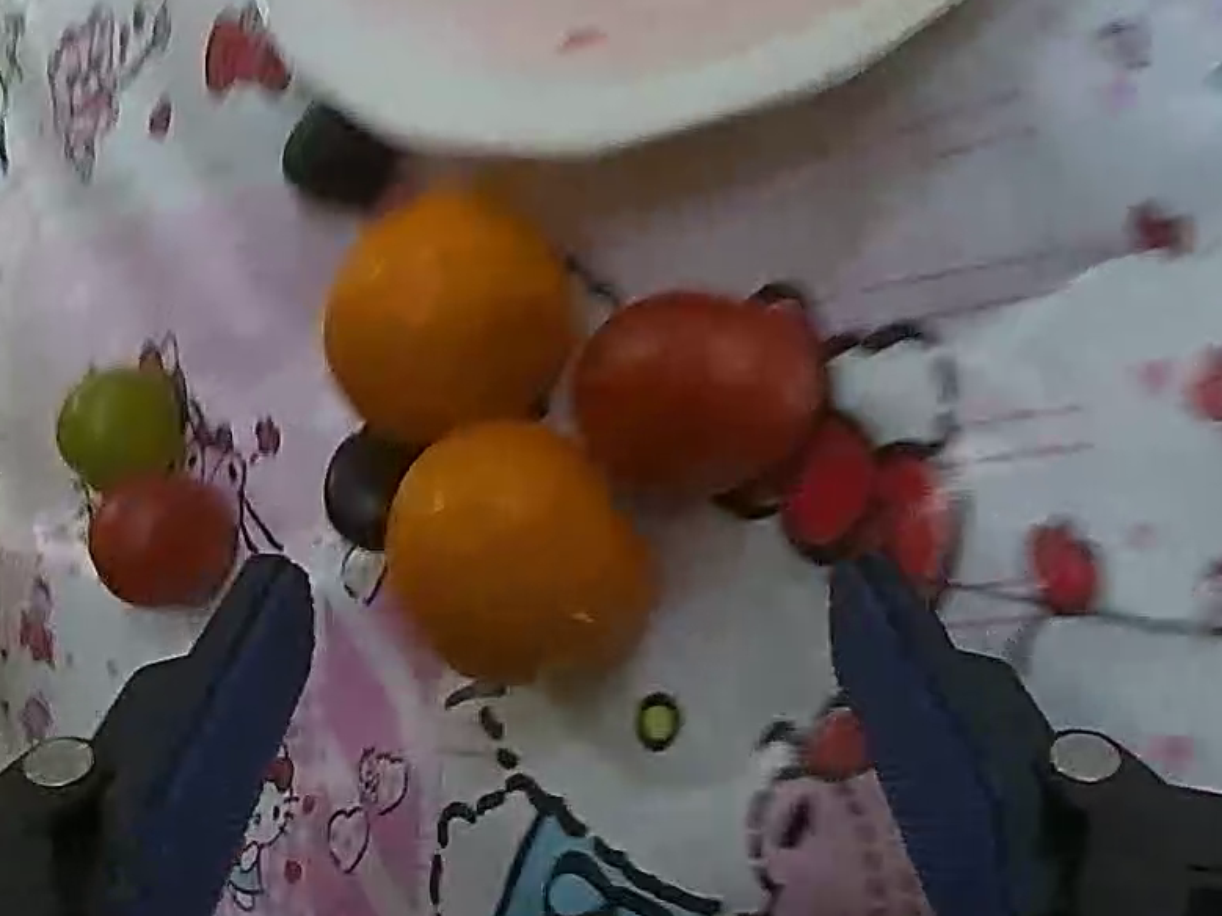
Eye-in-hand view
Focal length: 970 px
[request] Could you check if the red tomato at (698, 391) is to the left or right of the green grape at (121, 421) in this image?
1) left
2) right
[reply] 2
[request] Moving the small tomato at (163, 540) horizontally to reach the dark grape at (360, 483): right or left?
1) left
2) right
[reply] 2
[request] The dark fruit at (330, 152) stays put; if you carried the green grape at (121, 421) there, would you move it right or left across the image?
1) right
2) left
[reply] 1
